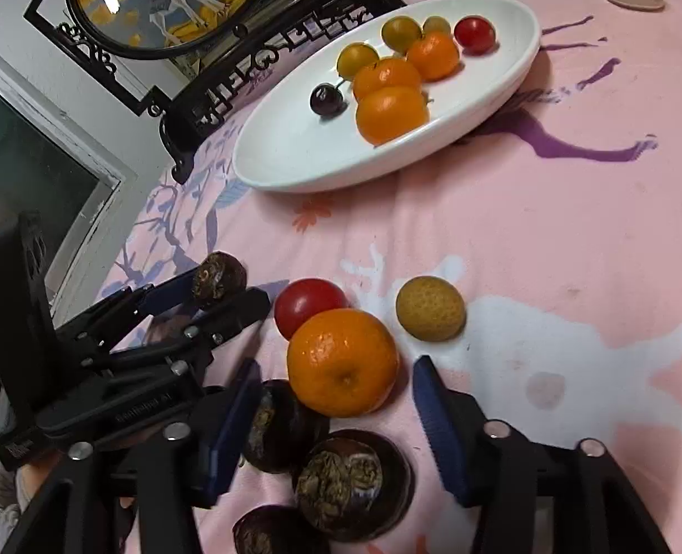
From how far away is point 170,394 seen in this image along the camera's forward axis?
0.372ft

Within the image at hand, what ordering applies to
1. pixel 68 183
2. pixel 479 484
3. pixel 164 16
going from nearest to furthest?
pixel 479 484
pixel 164 16
pixel 68 183

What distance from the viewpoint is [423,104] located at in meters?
0.16

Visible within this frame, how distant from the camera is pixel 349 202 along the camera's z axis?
0.638ft

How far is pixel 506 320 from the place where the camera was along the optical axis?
11.4cm

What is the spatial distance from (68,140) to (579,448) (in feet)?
5.05

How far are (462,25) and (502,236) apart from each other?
0.17 meters

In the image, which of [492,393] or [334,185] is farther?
[334,185]

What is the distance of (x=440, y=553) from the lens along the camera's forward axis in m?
0.08

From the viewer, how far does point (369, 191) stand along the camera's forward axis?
0.620 feet

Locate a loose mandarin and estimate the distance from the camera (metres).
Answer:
[342, 362], 0.107 metres

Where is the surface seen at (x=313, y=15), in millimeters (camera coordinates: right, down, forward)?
(-34, -334, 342)

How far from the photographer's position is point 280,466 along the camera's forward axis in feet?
0.39

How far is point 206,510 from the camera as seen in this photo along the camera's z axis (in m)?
0.14

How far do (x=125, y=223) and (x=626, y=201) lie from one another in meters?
1.40

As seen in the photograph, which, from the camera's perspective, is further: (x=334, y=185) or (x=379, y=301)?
(x=334, y=185)

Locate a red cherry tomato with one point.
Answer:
[310,304]

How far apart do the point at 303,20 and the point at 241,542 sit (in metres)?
0.50

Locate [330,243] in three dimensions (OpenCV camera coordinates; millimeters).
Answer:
(-6, -19, 187)

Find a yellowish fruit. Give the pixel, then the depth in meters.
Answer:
(431, 308), 0.114 meters
